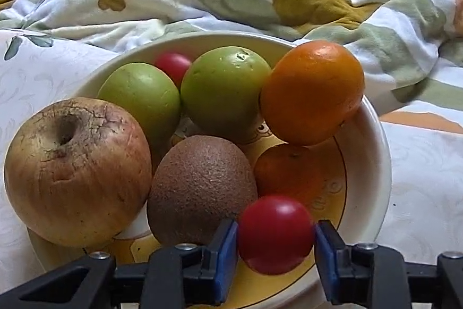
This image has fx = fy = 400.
Query: Which horizontal direction does the apple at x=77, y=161 take toward the large orange at x=313, y=90 in this image, right or left?
(A) left (B) right
Result: (B)
Query: With the bowl at x=354, y=159 as the reference, is the kiwi to its left or right in the image?
(A) right (B) left
Result: (B)
Query: In this wrist-camera image, is the red tomato at x=274, y=229 closer to the camera than the large orange at x=313, y=90 or farther from it?
(A) farther (B) closer
Result: (B)
